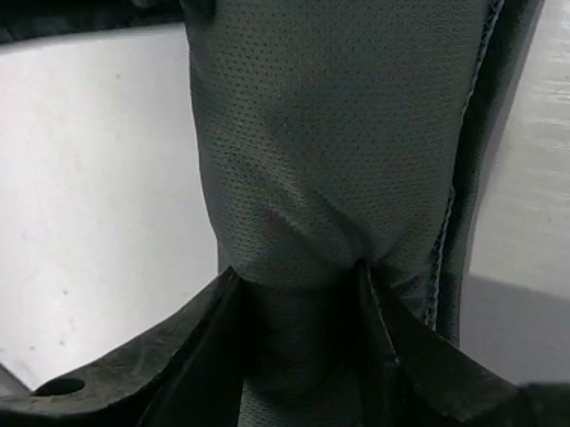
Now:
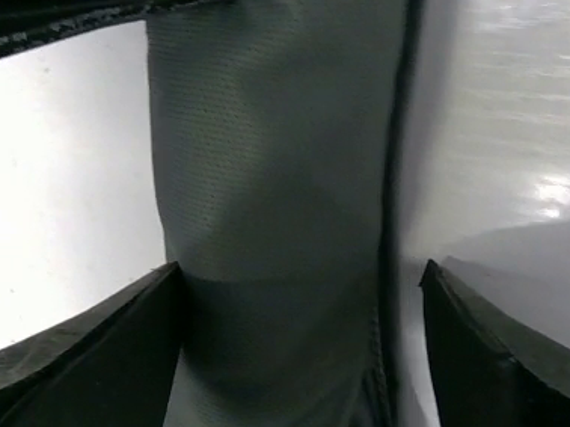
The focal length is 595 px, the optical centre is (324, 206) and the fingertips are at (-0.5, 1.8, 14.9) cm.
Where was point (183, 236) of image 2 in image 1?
[234, 238]
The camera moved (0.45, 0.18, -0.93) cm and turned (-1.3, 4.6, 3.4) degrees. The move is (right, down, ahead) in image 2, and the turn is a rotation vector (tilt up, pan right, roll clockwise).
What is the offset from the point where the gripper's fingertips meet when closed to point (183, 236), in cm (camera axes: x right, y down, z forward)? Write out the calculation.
In image 1: (234, 238)
Lens distortion: small
Corrected for the turn = (234, 238) rotated by (1.3, -4.6, -3.4) degrees = (186, 232)
Disparity in y = 232 - 236 = -4 px, too small to triangulate
Estimated depth ≈ 13.8 cm
Right of the camera = (x - centre x) · depth / focal length = (183 - 324) · 13.8 / 595 = -3.3 cm
Down from the camera = (y - centre y) · depth / focal length = (236 - 206) · 13.8 / 595 = 0.7 cm
From the fingertips = (right, down, depth) - fingertips = (-3.3, 0.7, 13.8) - (-0.5, 1.8, 14.9) = (-2.8, -1.1, -1.1) cm
Would closing now pinch that exact spot? maybe
